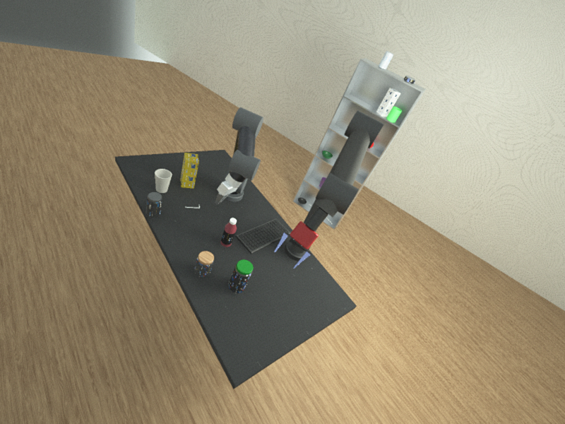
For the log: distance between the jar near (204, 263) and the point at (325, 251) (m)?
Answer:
1.84 m
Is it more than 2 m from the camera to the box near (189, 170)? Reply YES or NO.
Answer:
NO
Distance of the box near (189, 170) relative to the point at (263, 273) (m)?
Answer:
0.69 m
